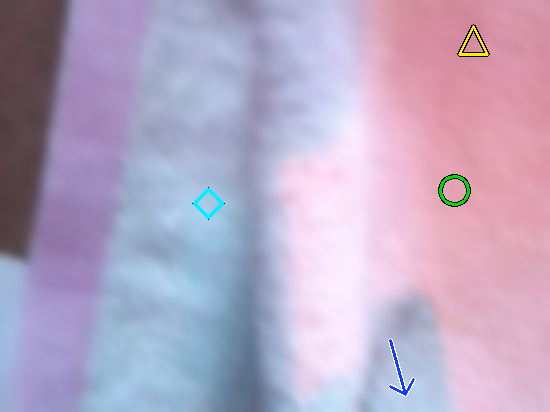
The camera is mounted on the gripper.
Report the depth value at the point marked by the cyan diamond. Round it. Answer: 15 centimeters
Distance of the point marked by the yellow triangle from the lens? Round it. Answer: 15 centimeters
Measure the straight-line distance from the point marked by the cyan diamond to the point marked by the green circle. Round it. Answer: 4 centimeters
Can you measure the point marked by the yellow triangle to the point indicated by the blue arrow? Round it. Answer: 7 centimeters
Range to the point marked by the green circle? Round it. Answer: 15 centimeters
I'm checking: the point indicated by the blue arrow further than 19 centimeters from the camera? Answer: no
